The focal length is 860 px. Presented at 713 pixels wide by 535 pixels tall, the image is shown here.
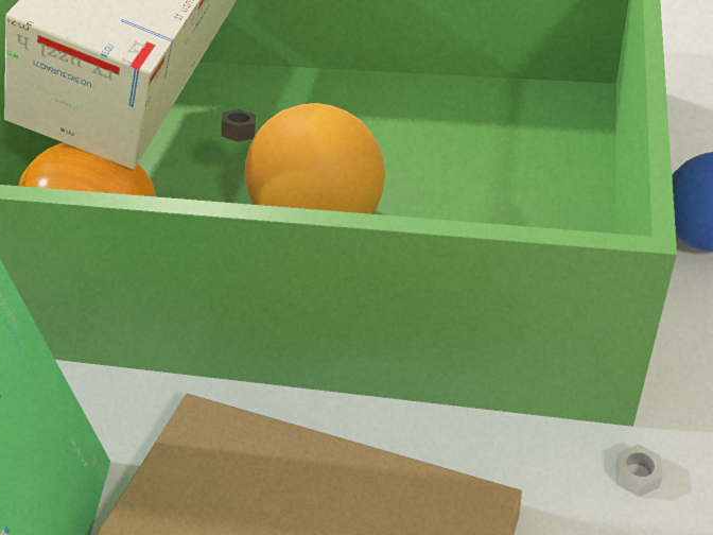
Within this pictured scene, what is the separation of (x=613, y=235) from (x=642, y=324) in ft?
0.155

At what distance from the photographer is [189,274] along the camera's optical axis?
1.329 ft

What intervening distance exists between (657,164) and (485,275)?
0.299 ft

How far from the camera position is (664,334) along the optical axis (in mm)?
457

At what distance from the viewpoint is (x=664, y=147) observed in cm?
37.9

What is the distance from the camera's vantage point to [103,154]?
0.479m

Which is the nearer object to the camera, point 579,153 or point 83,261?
point 83,261

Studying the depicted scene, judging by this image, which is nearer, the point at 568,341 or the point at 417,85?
the point at 568,341

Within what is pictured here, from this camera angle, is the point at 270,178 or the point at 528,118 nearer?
the point at 270,178

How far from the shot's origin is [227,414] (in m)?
0.417

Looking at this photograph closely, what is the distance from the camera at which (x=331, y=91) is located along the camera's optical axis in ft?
2.086

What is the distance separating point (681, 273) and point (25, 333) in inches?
13.64

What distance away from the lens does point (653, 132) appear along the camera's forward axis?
1.271 feet

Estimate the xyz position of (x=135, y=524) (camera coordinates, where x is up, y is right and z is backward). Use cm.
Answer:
(-11.2, -9.7, -38.1)

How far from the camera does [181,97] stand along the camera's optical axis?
64.7 cm

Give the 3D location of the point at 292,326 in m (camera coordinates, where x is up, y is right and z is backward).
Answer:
(-0.028, -0.031, -0.417)

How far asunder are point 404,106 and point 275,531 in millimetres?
341
